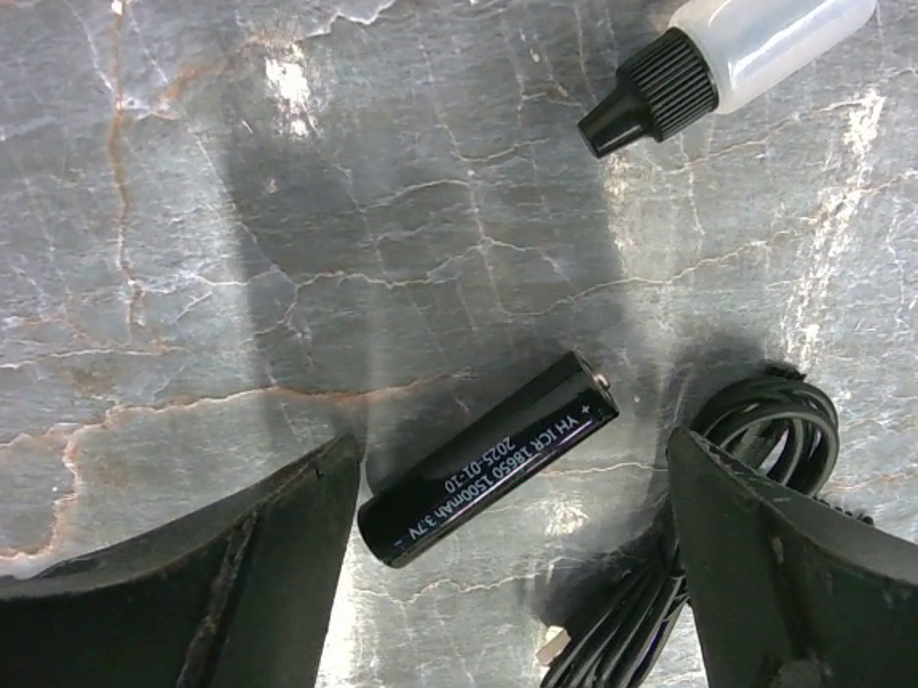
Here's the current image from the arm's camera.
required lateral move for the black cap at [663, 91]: Right.
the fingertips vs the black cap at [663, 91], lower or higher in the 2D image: Lower.
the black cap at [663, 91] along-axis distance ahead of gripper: 2.5 centimetres.
